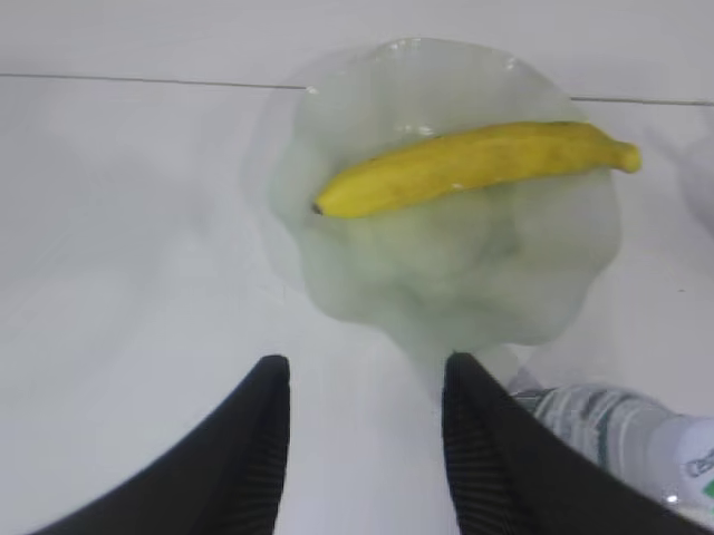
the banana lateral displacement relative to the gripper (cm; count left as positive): -7
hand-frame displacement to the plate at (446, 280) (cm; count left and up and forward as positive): (-6, -8, 24)
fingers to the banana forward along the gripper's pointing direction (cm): 26
